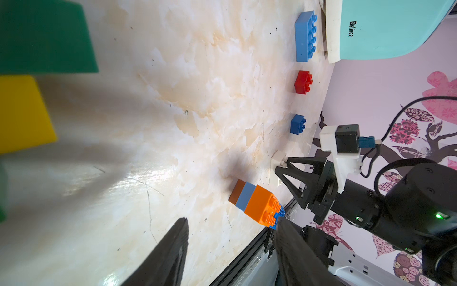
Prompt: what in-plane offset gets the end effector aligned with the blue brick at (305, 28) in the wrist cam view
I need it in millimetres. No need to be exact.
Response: 114 millimeters right, then 117 millimeters up

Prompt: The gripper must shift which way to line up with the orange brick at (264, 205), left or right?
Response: right

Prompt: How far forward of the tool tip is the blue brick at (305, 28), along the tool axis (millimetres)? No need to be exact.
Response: 223 millimeters

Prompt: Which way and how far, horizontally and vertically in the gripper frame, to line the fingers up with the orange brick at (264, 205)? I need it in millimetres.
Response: 35 millimeters right, then 42 millimeters down

